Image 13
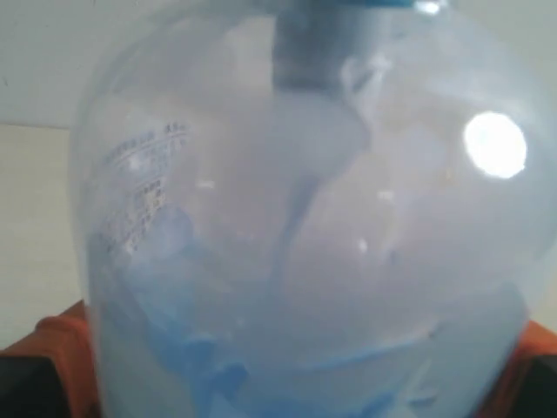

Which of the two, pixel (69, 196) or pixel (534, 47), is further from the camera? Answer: pixel (534, 47)
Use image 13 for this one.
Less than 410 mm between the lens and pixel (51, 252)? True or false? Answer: True
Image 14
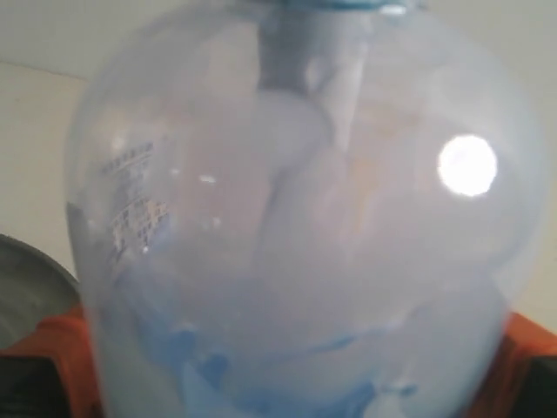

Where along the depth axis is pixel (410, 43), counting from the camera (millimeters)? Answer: 406
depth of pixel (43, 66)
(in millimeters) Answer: 500
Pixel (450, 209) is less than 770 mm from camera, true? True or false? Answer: True
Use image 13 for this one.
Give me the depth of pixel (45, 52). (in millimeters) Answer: 398
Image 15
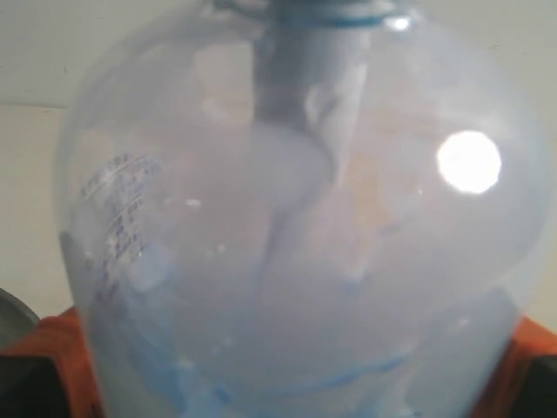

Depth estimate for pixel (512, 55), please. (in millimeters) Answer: 434
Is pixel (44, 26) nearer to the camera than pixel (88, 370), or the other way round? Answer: pixel (88, 370)
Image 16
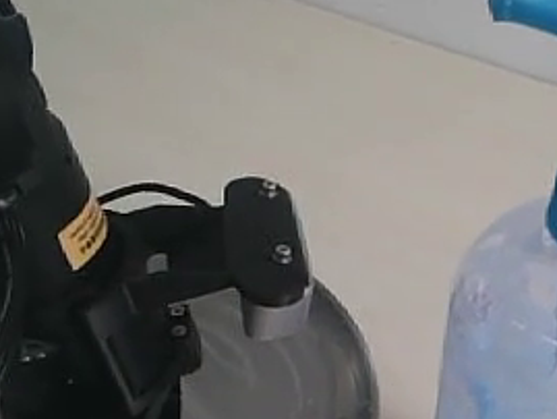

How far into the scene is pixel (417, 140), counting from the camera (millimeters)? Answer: 670
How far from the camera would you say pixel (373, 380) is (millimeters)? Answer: 493
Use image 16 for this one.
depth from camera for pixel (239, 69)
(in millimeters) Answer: 738
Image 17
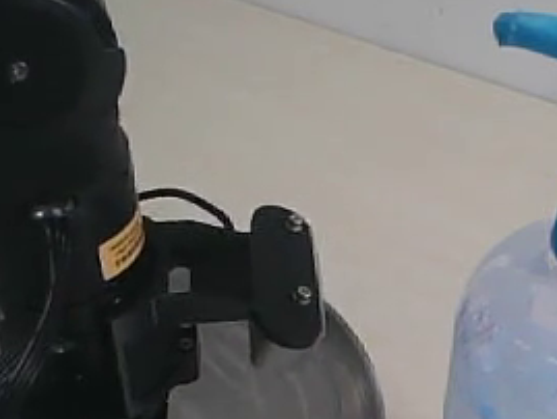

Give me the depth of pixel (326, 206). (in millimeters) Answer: 632
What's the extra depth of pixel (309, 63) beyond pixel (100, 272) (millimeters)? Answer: 428
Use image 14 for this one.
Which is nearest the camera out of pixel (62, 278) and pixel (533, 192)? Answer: pixel (62, 278)
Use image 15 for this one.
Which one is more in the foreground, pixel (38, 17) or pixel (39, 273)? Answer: pixel (39, 273)
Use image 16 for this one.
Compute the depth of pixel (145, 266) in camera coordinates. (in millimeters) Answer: 366
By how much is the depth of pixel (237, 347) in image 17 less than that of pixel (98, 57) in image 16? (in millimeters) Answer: 211
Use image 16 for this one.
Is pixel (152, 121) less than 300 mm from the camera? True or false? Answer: False
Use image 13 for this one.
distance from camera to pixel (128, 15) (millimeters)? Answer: 383
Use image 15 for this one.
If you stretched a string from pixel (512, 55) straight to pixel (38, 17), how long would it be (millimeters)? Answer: 476
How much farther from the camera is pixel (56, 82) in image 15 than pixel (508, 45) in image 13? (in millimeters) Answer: 63
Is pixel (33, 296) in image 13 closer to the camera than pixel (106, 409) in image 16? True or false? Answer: True
